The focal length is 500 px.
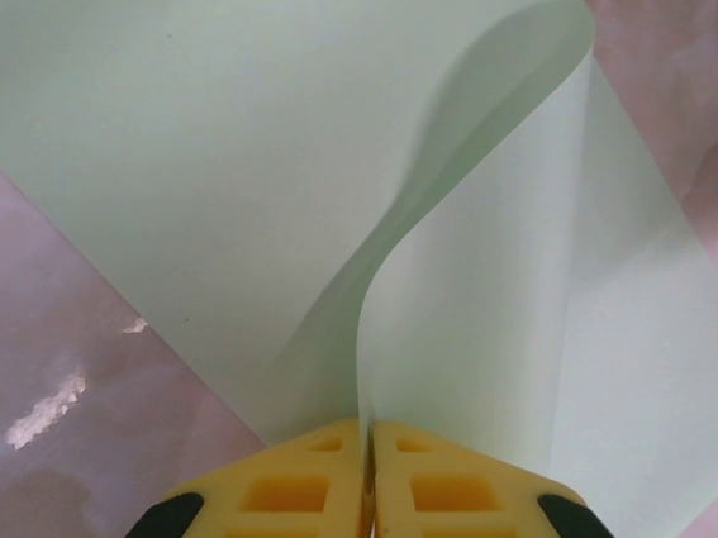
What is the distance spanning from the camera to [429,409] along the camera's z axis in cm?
9.7

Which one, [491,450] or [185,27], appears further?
[491,450]

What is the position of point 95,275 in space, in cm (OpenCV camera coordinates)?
(-4.3, 0.1, 8.1)

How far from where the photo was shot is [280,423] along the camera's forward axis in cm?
9.1

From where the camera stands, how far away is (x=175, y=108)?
8.0cm

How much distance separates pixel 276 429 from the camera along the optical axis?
0.091 metres

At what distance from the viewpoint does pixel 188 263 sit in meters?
0.084

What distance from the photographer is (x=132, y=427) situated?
0.280 ft

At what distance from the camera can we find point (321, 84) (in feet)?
0.278

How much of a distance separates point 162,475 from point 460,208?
0.072m

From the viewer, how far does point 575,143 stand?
96 mm

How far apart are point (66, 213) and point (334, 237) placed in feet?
0.142

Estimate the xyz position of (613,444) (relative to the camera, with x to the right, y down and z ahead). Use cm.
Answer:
(5.6, 3.9, 10.8)

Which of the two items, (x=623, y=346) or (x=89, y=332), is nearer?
(x=89, y=332)

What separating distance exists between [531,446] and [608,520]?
0.096 feet
